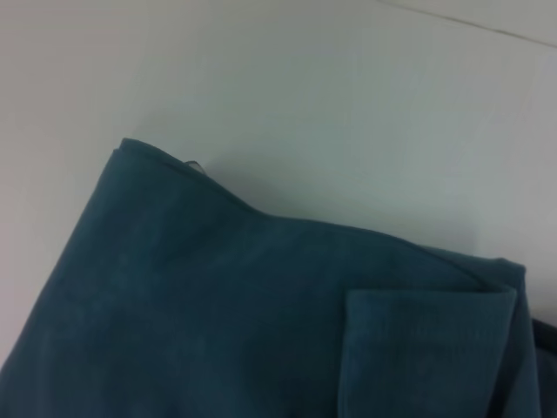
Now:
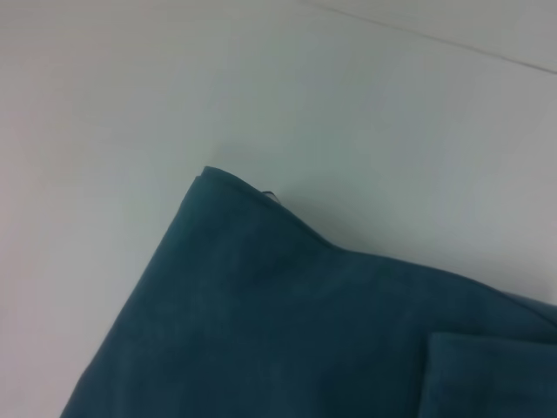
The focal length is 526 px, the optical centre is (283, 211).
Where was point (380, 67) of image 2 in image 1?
[305, 28]
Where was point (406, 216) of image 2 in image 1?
[335, 178]
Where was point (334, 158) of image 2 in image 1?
[263, 123]
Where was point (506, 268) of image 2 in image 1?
[433, 223]
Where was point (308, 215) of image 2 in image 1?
[239, 184]
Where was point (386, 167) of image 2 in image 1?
[315, 130]
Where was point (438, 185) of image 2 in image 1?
[366, 146]
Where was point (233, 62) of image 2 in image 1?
[155, 28]
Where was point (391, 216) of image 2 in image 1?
[321, 179]
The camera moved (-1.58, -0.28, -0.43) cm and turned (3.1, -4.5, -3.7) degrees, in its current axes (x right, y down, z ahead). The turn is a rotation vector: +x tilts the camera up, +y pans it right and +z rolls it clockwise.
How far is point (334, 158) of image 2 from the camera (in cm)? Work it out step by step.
In image 1: (263, 123)
Lens distortion: small
Without the rotation = (263, 123) rotated by (-3.1, 4.5, 3.7) degrees = (309, 152)
Disparity in x = 309 - 334 = -25 px
Pixels from centre = 309 - 283 = 26 px
Depth = (focal length * move right - pixels from centre * move ahead) / disparity = (526 * (-1.58) - 26 * (-0.43)) / (-25) = (-831.08 - (-11.18)) / (-25) = -819.9 / (-25) = 32.8 cm
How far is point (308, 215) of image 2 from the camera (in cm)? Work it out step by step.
In image 1: (239, 184)
Lens distortion: small
Without the rotation = (239, 184) rotated by (-3.1, 4.5, 3.7) degrees = (281, 211)
Disparity in x = 281 - 308 = -27 px
Pixels from centre = 281 - 283 = -2 px
Depth = (focal length * move right - pixels from centre * move ahead) / disparity = (526 * (-1.58) - (-2) * (-0.43)) / (-27) = (-831.08 - 0.86) / (-27) = -831.94 / (-27) = 30.8 cm
